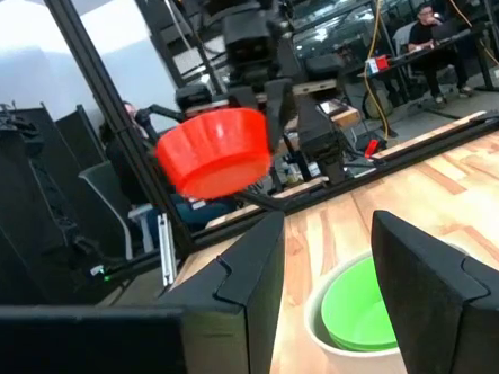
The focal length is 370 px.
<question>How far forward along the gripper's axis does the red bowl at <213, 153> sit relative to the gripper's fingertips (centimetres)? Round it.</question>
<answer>~21 centimetres</answer>
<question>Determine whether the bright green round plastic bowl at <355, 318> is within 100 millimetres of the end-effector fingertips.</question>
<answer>No</answer>
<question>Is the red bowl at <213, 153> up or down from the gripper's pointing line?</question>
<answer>Down</answer>
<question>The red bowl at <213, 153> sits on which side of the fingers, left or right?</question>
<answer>Left</answer>
